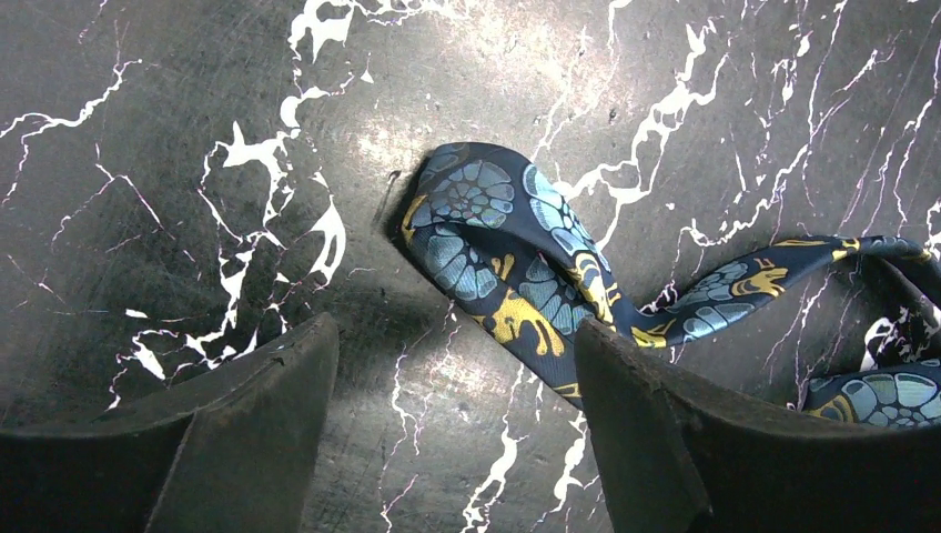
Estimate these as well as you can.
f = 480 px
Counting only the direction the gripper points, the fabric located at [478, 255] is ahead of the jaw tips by 3.8 centimetres.
